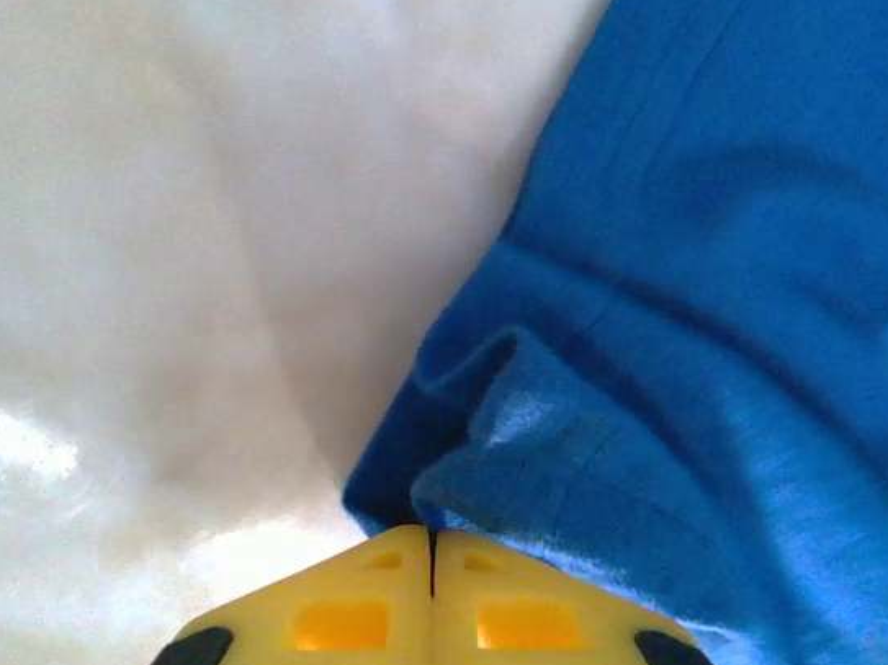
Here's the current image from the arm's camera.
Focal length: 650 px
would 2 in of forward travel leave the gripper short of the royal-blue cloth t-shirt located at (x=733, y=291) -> no
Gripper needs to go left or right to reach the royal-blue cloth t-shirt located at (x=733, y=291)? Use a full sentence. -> Aligning the TCP with the royal-blue cloth t-shirt located at (x=733, y=291) requires a shift to the right.
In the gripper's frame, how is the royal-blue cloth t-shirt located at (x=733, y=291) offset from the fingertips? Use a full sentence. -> Go 2.1 in to the right, 1.1 in up and 1.4 in forward.
